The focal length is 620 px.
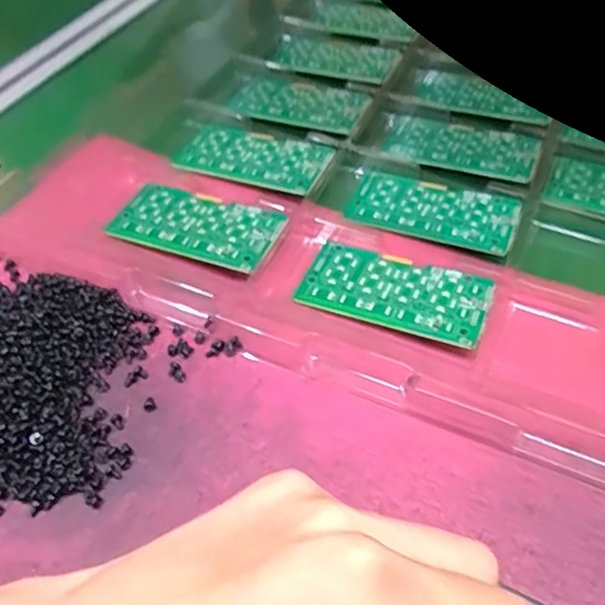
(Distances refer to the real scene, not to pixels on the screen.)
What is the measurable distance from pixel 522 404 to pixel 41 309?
23.4 centimetres

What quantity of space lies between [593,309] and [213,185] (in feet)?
0.735

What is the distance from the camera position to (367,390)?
28.8cm

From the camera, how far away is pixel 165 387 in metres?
0.289

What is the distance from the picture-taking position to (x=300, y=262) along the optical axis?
0.336m

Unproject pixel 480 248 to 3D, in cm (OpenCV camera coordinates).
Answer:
(9.8, -3.0, 33.8)

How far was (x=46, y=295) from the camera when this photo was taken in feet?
1.017

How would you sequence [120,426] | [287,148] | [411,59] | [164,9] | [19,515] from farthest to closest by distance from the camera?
[164,9] > [411,59] > [287,148] > [120,426] > [19,515]

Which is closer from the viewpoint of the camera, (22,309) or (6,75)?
(22,309)

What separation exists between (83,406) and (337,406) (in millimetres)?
116

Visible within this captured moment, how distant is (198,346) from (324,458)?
0.084 meters

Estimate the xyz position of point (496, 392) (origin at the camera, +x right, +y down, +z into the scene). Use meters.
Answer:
(0.090, 0.042, 0.285)

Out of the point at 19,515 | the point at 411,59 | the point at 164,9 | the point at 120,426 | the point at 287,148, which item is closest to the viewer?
the point at 19,515

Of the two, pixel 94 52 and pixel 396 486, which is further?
pixel 94 52

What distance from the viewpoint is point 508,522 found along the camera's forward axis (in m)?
0.249

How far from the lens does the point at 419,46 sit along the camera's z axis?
481 millimetres

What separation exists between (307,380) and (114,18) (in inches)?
15.89

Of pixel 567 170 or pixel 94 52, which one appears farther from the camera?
pixel 94 52

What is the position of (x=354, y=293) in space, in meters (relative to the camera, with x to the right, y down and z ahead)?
(0.027, -0.005, 0.319)

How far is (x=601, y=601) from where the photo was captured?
23.1cm

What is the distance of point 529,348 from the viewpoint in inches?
11.91

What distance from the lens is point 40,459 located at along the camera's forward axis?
0.853 ft

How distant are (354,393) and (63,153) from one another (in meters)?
0.256
